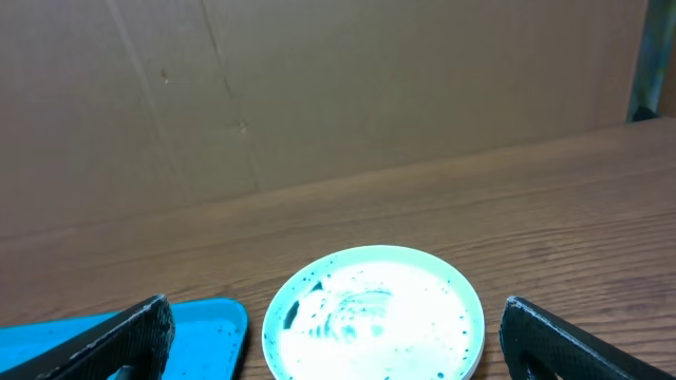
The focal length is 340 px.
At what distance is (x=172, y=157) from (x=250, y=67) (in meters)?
0.224

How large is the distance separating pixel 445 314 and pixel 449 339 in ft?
0.087

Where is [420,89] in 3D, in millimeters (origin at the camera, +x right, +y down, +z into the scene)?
(142, -164, 565)

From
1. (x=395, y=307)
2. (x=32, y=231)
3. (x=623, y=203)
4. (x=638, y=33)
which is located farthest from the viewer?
(x=32, y=231)

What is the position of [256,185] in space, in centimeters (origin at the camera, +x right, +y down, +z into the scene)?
(-14.8, -0.6, 64.6)

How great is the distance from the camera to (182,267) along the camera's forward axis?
0.474 meters

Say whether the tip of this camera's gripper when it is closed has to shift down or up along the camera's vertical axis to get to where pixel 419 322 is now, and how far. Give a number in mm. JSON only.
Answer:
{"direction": "down", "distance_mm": 82}

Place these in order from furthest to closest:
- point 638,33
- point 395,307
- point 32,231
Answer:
1. point 32,231
2. point 638,33
3. point 395,307

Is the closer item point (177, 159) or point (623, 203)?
point (623, 203)

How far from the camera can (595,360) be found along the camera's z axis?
0.062 m

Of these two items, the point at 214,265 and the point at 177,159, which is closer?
the point at 214,265

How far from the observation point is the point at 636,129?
55.8cm

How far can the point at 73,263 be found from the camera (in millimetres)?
550

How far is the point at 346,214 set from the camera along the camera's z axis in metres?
0.509

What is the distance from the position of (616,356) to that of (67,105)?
2.459 ft

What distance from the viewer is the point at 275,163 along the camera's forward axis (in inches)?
24.66

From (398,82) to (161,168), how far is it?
17.86 inches

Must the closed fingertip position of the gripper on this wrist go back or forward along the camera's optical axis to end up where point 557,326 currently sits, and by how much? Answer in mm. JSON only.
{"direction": "back", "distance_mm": 22}

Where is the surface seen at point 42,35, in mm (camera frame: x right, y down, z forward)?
(-458, -241, 533)

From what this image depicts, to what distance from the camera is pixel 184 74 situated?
1.832 feet

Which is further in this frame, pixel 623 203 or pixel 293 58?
pixel 293 58

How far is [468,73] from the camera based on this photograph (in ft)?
1.815

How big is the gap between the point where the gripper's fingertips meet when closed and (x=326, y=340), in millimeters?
225

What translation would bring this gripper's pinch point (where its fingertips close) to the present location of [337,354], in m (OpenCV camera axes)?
(0.002, 0.103, 0.189)

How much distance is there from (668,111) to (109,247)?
0.972 metres

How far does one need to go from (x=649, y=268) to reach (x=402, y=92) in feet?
1.277

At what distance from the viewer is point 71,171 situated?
636 mm
